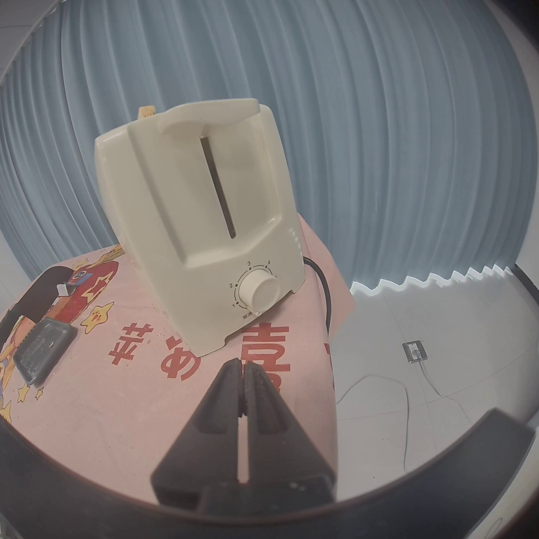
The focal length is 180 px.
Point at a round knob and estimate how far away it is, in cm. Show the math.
Position in the image: (259, 287)
Edge pixels: (245, 304), (273, 276)
Size in pixels = sqrt((273 - 245)^2 + (304 - 276)^2) = 40 px
True size ≈ 2.7 cm
Distance from the camera = focal length * true size / size in pixels = 180 * 2.7 / 40 = 12.2 cm
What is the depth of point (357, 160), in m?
0.660
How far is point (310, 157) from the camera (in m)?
0.701
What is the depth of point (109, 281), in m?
0.301
